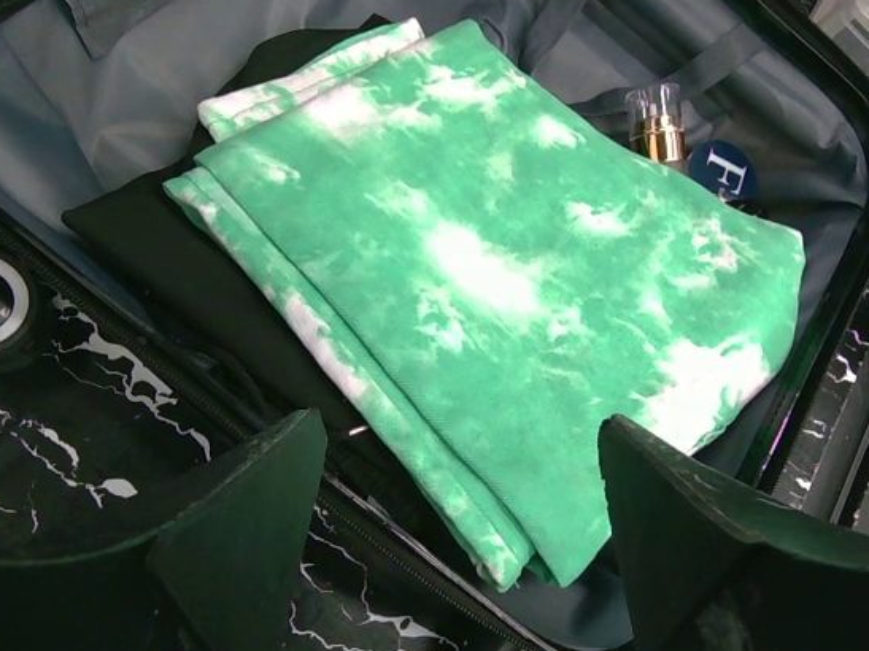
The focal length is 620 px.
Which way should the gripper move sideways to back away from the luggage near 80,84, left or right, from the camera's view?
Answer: Right
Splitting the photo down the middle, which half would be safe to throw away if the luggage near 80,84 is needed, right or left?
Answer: Right
